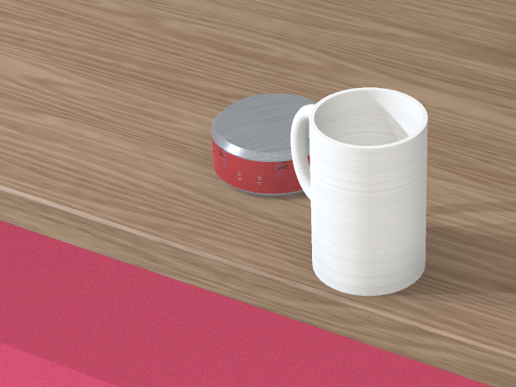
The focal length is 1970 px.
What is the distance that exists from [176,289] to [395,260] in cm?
147.1

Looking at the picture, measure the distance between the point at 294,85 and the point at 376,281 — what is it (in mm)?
266

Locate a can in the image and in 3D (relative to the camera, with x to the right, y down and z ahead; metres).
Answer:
[258, 144], at (0.000, -0.032, 1.304)

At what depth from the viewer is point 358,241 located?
47.11 inches

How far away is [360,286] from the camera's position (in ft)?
3.985

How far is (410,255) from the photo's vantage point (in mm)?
1214

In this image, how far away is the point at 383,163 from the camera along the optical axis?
3.824 ft

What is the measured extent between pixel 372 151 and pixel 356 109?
69mm

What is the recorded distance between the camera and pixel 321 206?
1201mm

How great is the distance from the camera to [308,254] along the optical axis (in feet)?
4.126

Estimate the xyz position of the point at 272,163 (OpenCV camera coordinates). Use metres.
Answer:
(0.009, -0.020, 1.296)

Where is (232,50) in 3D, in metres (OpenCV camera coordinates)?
(-0.019, -0.108, 1.485)

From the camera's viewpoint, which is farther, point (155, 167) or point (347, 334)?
point (155, 167)

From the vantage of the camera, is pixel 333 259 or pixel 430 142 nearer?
pixel 333 259

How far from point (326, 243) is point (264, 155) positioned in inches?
4.26

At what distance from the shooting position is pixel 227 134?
1317 mm

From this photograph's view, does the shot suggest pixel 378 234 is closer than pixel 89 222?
Yes

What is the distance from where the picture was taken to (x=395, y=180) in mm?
1175
